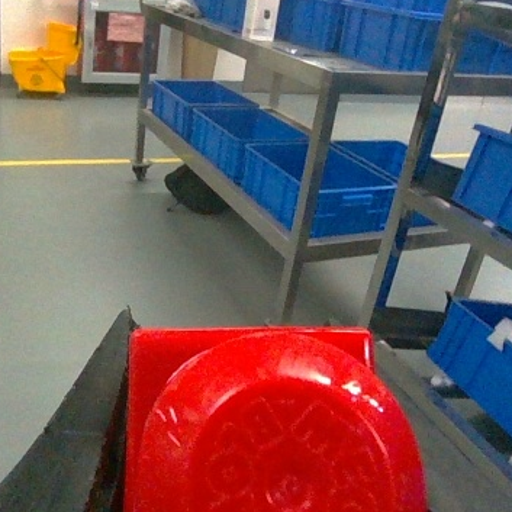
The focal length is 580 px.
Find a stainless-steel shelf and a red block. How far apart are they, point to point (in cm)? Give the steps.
Stainless-steel shelf: at (324, 73), depth ≈ 150.6 cm
Red block: at (274, 440), depth ≈ 6.3 cm
Difference across the image ≈ 52.3 cm
Depth difference = 150.6 − 6.3 = 144.3 cm
Distance = √(difference across the image² + depth difference²) = √(52.3² + 144.3²) = 153.5 cm
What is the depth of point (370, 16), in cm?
173.7
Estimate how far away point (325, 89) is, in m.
1.479
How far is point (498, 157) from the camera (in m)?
1.194
